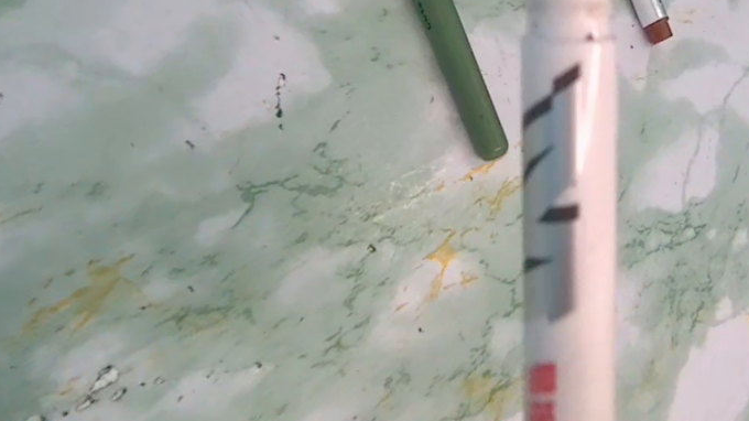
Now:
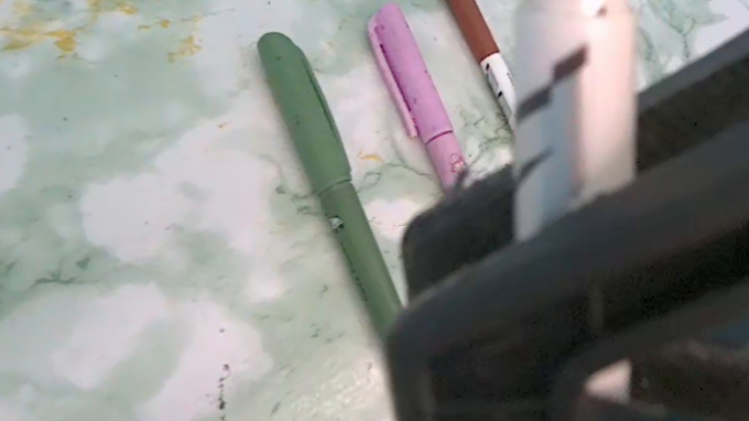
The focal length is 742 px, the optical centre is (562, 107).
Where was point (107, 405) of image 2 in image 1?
[158, 94]
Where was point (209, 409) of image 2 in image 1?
[266, 115]
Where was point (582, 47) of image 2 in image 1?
moved
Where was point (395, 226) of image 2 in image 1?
out of view
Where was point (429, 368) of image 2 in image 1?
moved
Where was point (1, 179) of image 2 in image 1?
out of view
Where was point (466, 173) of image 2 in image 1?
out of view
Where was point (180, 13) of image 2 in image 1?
out of view
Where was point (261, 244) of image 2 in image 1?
out of view
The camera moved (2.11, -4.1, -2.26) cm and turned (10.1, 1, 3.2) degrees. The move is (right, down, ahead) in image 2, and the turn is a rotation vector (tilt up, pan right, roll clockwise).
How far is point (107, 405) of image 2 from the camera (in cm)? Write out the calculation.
In image 1: (158, 94)
Lens distortion: small, but non-square pixels can throw off triangulation
Depth: about 20.1 cm
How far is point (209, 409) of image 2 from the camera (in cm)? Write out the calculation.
In image 1: (266, 115)
Lens distortion: small, but non-square pixels can throw off triangulation
Depth: about 21.5 cm
